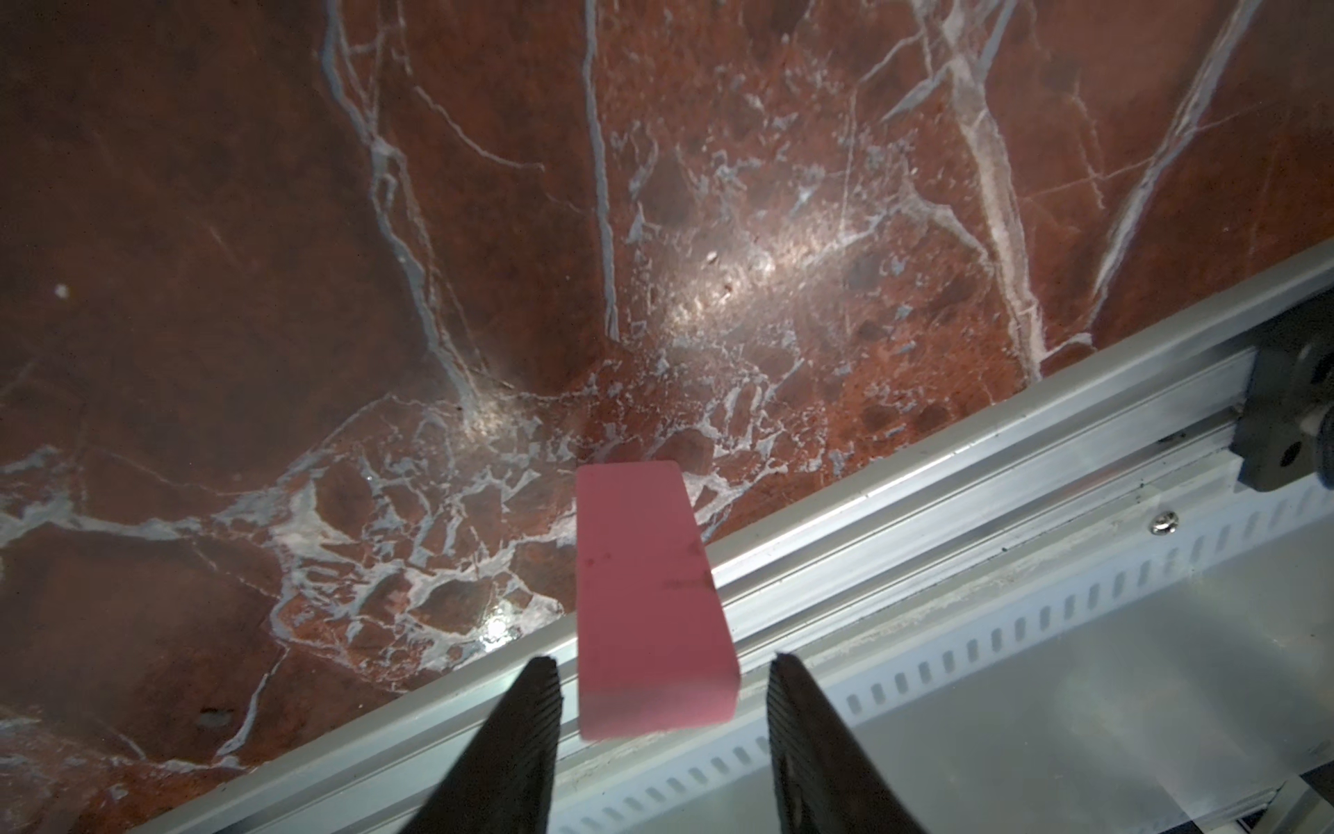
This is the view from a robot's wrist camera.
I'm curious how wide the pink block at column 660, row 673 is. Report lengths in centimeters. Around 2.8 cm across.
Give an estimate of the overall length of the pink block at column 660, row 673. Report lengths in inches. About 2.3 in, I think.
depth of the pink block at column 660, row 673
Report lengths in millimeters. The pink block at column 660, row 673 sits about 83 mm away.
